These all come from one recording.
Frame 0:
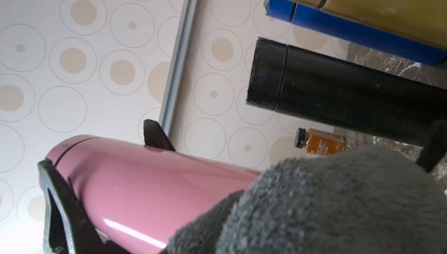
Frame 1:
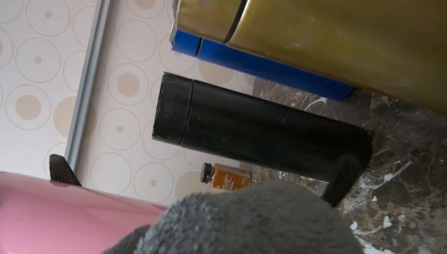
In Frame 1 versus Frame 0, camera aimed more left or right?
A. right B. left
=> A. right
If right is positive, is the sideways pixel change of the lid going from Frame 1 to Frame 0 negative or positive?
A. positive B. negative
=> A. positive
